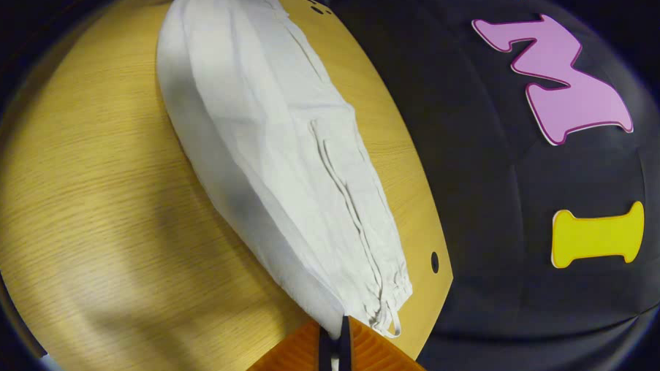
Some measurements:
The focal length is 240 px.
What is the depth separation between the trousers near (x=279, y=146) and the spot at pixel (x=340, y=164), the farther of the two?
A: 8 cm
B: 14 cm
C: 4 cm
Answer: A
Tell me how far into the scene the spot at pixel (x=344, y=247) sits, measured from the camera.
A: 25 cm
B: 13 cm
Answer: A
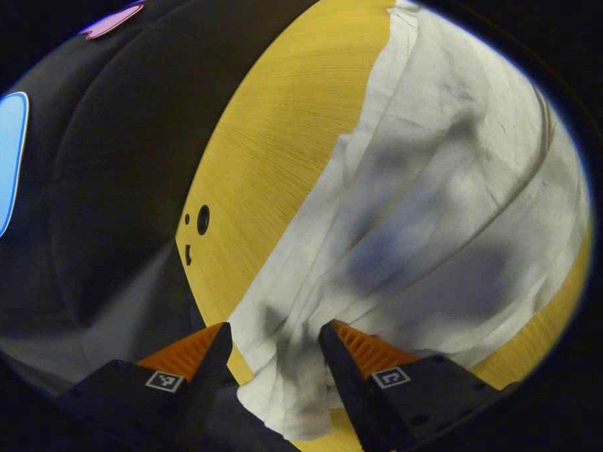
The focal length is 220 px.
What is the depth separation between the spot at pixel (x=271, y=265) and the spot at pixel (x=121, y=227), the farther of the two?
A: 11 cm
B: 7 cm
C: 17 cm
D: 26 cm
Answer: A
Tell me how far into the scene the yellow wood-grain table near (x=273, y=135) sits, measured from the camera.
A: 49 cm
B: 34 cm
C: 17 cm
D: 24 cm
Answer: D
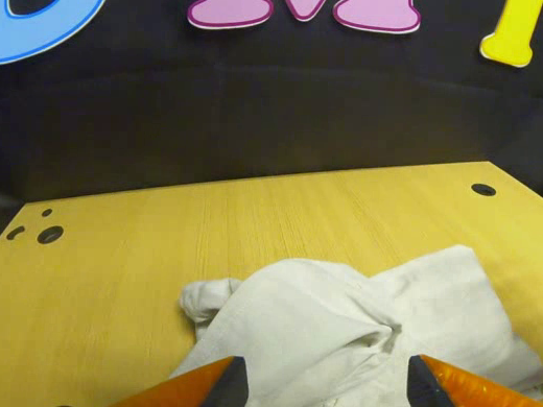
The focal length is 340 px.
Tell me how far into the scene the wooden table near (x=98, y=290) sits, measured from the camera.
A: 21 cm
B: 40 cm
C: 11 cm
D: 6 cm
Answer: B
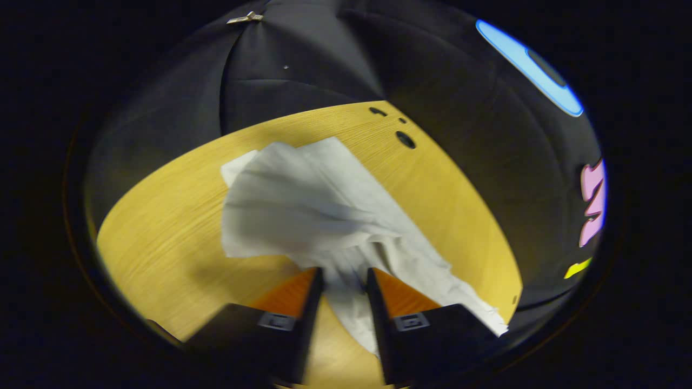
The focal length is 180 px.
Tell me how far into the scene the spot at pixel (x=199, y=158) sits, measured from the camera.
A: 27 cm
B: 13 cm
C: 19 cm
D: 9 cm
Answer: B
